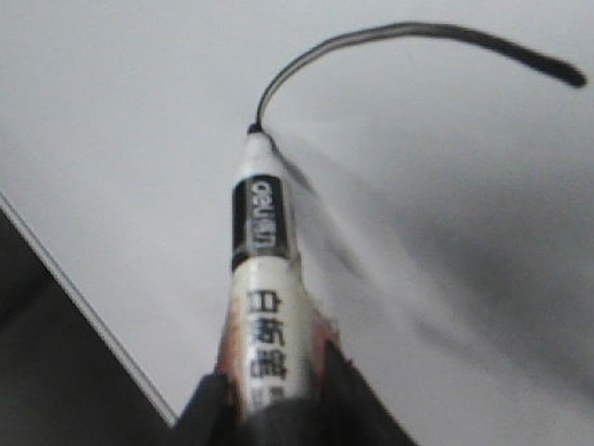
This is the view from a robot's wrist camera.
Query: What's the distance to the spot at 461,210 from the camera position, in cm? Return JSON.
Result: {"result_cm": 13.9}
Query: Judging from the image, how far is the spot at 522,399 from the spot at 217,417, in cm? Return JSON.
Result: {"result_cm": 8.4}
Query: Report the point-to-point distance between the spot at 461,210 and the spot at 549,145. Report lengths in cm. Return JSON.
Result: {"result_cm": 2.6}
Query: So which is further, the spot at 106,318 or the spot at 217,417? Return JSON.
Result: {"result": "spot at 106,318"}
Query: Give an estimate of the distance between the spot at 86,106 and the spot at 232,145. Report lengths in cm. Return JSON.
Result: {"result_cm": 9.5}
